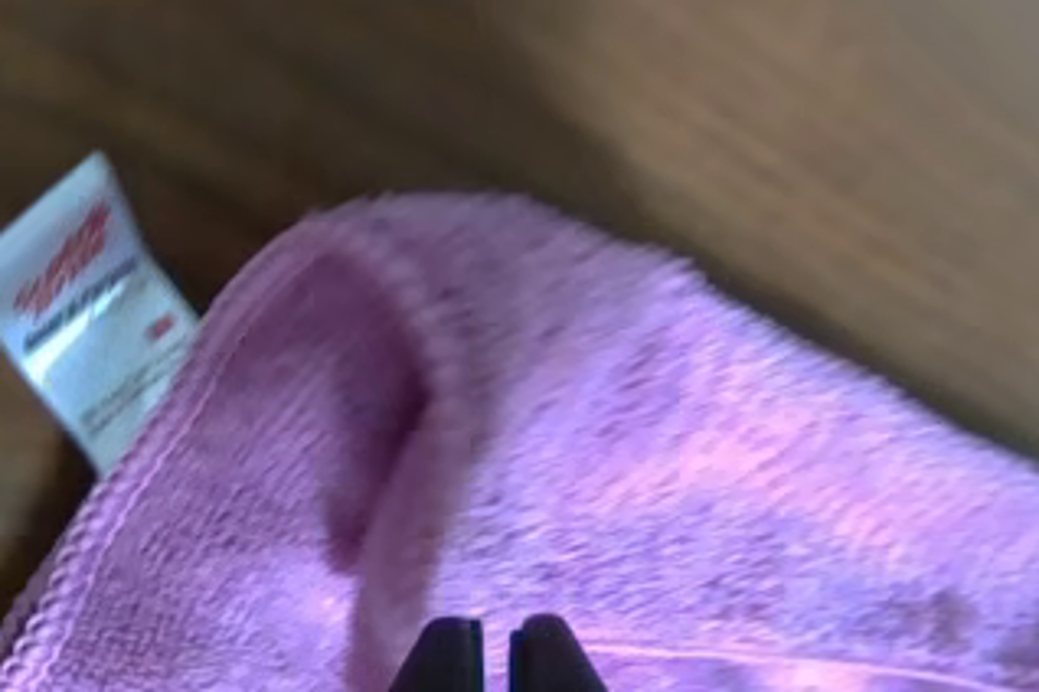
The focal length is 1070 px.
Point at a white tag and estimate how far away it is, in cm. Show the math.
Location: (89, 318)
Edges: (22, 372), (157, 268)
Size in the image = √((157 − 22)² + (372 − 268)²) = 170 px
Physical size ≈ 2.1 cm
Depth = focal length × physical size / size in the image = 1070 × 2.1 / 170 = 13.2 cm
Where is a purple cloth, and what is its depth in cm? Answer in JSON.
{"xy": [488, 432], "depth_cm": 15.1}
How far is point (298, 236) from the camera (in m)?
0.14
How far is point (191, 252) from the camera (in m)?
0.14
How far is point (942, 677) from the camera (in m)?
0.23
